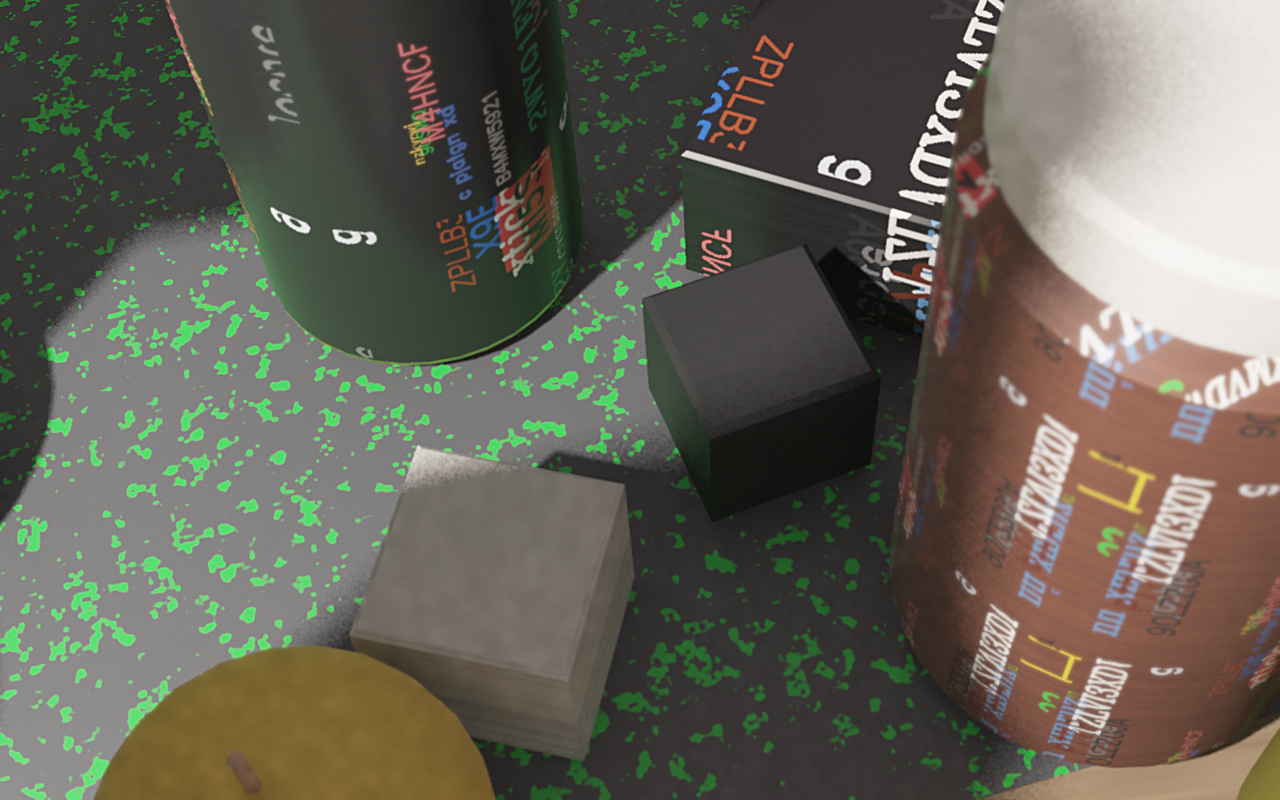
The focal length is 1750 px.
Prompt: Looking from the camera, how much further away is the surface at (1028, 678) than the surface at (1144, 491)? No need to be exact.
Response: Roughly 6 centimetres.

Prompt: Check whether the distance from the camera to the surface at (585, 121) exceeds 70 centimetres.
Response: No.

Prompt: Which is at less depth: the block @ (502, 596) or the surface at (1127, 508)?
Response: The surface at (1127, 508).

Prompt: Based on this photo, what's the distance between the block @ (502, 596) and the surface at (1087, 478)? No need to be exact.
Response: Roughly 10 centimetres.

Prompt: distance from camera to the surface at (1087, 478)? No need to be exact.
Response: Roughly 22 centimetres.

Prompt: What distance separates the surface at (933, 419) from the camera? No need to be exact.
Response: Roughly 25 centimetres.

